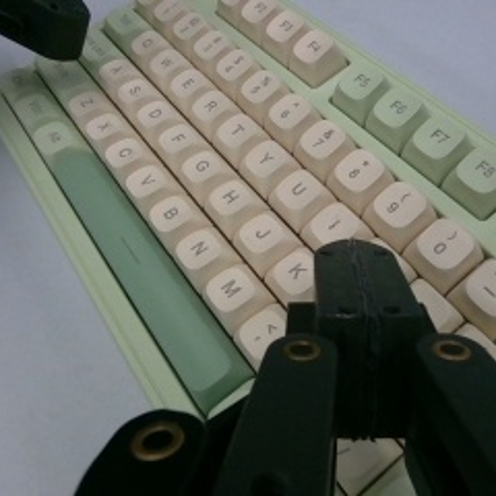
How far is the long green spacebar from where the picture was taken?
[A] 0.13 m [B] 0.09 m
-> [A] 0.13 m
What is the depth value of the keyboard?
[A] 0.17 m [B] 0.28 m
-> [A] 0.17 m
